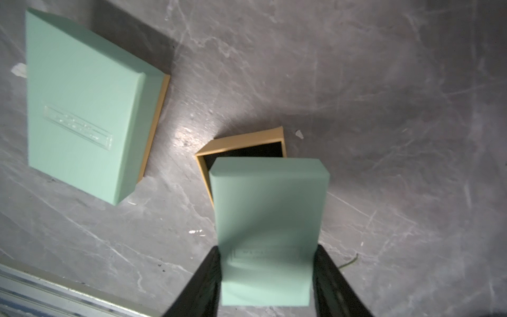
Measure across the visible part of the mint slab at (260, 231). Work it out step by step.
Real size ≈ 4.8 cm
Opposite edges: (216, 231), (319, 232)
Size in the image = √((319 − 216)² + (232 − 231)²) = 103 px
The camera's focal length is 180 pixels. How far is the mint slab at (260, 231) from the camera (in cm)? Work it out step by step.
Distance = focal length × real size ÷ size in the image = 180 × 4.8 ÷ 103 = 8.4 cm
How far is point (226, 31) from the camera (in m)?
0.096
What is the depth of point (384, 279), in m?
0.154
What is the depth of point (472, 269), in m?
0.144
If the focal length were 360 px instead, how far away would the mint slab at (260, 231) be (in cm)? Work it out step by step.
Distance = focal length × real size ÷ size in the image = 360 × 4.8 ÷ 103 = 16.8 cm
